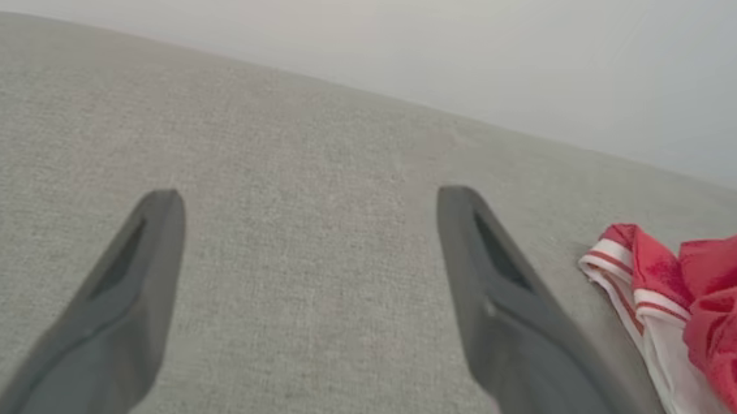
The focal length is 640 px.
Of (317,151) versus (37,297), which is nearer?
(37,297)

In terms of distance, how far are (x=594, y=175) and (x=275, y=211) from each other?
263 millimetres

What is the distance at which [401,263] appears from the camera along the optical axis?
329 mm

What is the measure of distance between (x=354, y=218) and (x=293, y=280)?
0.205 ft

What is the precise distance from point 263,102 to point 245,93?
0.019 metres

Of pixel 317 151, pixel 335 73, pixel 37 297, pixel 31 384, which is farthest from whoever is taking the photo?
pixel 335 73

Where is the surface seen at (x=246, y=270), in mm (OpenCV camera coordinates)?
(-57, 29, 295)

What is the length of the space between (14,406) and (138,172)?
28.3 cm

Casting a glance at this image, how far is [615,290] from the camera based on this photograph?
34.9 cm

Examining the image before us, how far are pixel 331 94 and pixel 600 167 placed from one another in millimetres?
212

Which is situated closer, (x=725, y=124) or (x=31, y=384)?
(x=31, y=384)

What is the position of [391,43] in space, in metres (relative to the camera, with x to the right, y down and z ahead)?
(0.024, -0.176, 0.676)

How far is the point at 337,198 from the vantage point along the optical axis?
358mm

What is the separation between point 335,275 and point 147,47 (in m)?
0.284

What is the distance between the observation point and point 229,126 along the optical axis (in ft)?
1.282

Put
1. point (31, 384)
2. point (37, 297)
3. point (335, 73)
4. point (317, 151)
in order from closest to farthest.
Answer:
point (31, 384) < point (37, 297) < point (317, 151) < point (335, 73)

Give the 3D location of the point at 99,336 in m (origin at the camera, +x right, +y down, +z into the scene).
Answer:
(-0.032, 0.015, 0.074)

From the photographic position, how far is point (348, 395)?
0.855 ft

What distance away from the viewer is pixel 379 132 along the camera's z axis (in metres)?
0.441

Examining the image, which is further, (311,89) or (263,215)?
(311,89)

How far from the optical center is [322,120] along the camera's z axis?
43.6 centimetres

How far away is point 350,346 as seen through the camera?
0.914 feet

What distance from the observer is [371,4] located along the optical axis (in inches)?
25.58
